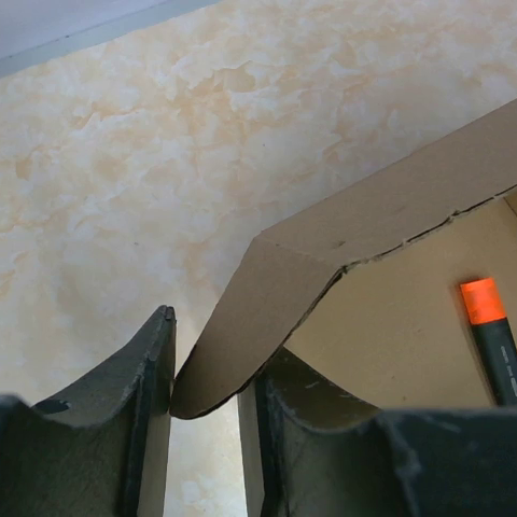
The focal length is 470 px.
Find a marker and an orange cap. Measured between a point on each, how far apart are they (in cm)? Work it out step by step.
Marker: at (490, 327), depth ~ 35.3 cm
Orange cap: at (480, 293), depth ~ 35.7 cm
Difference across the image ~ 2.7 cm
Depth difference = 35.7 - 35.3 = 0.4 cm
Total distance = sqrt(difference across the image**2 + depth difference**2) = sqrt(2.7**2 + 0.4**2) = 2.7 cm
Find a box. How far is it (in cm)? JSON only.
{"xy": [386, 318], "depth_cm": 37.2}
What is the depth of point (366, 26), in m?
0.422
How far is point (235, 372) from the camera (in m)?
0.103
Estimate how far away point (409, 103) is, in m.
0.407
